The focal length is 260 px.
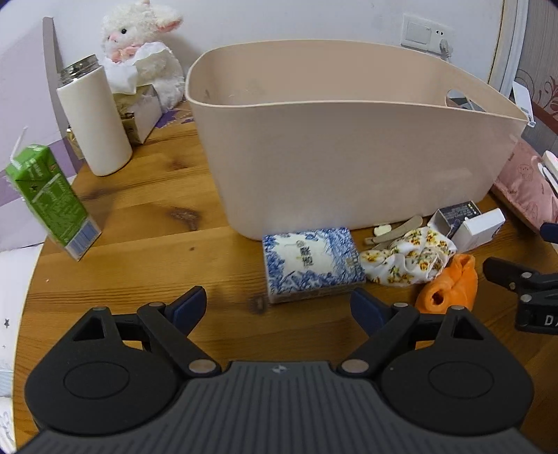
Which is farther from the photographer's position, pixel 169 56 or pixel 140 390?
pixel 169 56

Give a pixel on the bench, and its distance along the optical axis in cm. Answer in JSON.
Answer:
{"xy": [139, 265], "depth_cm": 19.1}

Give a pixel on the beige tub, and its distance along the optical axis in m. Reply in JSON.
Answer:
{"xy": [348, 153], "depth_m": 0.135}

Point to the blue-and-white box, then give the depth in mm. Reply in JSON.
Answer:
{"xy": [310, 263], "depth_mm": 164}

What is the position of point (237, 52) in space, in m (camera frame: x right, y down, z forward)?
(-0.047, -0.191, 0.235)

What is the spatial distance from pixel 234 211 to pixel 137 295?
0.331ft

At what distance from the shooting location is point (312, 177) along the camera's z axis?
14.7cm

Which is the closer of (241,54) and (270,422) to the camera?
(270,422)

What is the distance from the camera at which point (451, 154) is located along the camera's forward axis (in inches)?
5.70

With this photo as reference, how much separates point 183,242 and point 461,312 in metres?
0.20

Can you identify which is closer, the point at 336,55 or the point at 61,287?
the point at 61,287

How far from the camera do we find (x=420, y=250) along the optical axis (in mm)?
156

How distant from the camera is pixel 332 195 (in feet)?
0.53

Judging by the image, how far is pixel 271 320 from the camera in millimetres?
163

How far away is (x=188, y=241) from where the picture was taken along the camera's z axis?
0.21m

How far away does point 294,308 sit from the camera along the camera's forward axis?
0.17m

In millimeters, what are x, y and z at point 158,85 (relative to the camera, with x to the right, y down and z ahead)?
(-200, -233, 347)

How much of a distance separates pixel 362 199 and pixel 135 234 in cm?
19.5

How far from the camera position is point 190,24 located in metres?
0.37

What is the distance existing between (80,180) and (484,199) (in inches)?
20.37
